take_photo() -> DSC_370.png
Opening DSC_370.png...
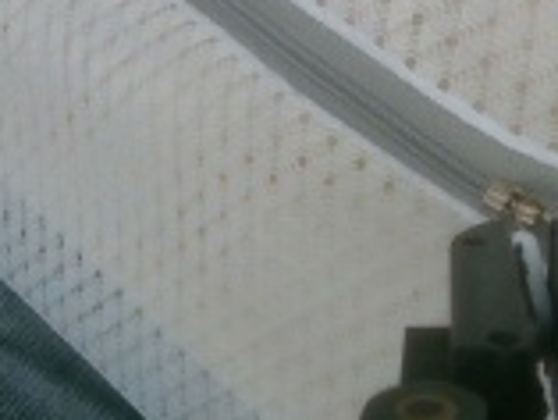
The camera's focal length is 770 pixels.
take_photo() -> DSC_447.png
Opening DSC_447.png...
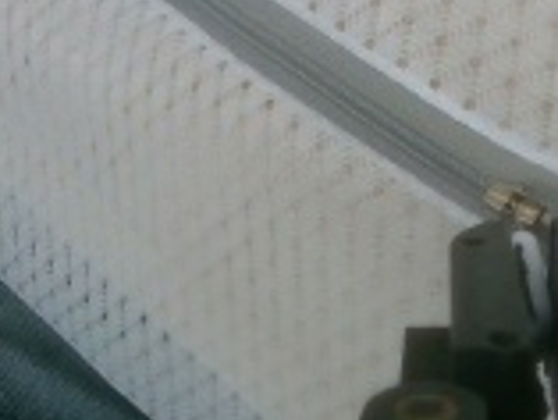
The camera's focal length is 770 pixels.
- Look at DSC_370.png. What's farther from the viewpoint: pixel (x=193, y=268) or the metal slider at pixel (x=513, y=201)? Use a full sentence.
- Ranking pixel (x=193, y=268) and the metal slider at pixel (x=513, y=201) by depth, the farther comes out as pixel (x=193, y=268).
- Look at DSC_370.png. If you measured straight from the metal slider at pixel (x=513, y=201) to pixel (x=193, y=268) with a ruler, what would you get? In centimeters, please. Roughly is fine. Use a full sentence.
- The metal slider at pixel (x=513, y=201) and pixel (x=193, y=268) are 8 centimeters apart.
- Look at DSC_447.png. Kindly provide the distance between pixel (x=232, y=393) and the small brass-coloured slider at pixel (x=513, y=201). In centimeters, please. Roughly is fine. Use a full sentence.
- The distance of pixel (x=232, y=393) from the small brass-coloured slider at pixel (x=513, y=201) is about 8 centimeters.
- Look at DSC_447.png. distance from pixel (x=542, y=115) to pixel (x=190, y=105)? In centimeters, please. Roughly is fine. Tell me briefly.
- From pixel (x=542, y=115) to pixel (x=190, y=105) it is 8 centimeters.
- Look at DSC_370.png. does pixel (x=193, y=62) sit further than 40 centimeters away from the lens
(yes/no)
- No.
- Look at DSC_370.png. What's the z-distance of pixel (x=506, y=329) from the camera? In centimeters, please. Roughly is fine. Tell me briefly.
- The range from the camera to pixel (x=506, y=329) is 8 centimeters.
